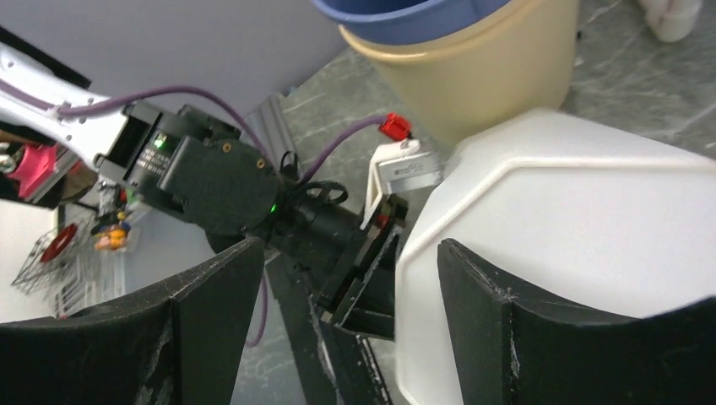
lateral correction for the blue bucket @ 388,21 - 0.9 inches right.
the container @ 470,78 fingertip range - 10.0 inches.
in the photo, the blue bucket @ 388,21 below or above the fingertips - Above.
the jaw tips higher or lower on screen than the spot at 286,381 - Higher.
